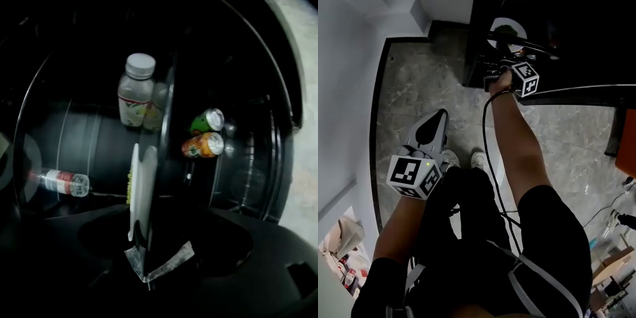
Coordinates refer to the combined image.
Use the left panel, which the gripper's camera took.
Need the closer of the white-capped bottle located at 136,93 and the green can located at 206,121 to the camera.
It looks like the white-capped bottle is nearer.
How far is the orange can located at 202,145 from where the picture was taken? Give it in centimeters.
Depth: 20.5 centimeters.
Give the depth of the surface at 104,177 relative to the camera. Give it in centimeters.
Its depth is about 26.7 centimeters.
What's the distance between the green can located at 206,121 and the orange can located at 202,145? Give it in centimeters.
Estimated: 5.8 centimeters.
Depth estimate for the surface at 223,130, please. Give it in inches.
That's 8.4 inches.
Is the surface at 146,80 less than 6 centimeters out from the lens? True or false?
False
